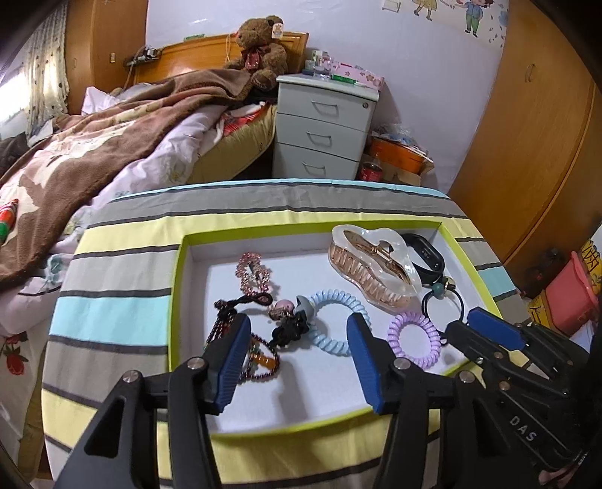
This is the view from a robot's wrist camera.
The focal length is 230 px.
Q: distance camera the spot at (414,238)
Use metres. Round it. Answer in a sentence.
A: The range from the camera to the spot at (414,238) is 0.24m.
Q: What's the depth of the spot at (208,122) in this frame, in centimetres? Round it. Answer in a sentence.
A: In camera coordinates, the spot at (208,122) has a depth of 61cm.
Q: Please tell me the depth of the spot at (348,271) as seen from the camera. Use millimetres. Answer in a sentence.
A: Seen from the camera, the spot at (348,271) lies at a depth of 197mm.
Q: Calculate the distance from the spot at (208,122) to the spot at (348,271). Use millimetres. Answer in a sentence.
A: As the crow flies, the spot at (208,122) to the spot at (348,271) is 696mm.
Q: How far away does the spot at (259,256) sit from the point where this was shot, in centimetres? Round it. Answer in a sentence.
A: From the lens, the spot at (259,256) is about 19cm away.
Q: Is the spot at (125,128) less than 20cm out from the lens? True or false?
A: False
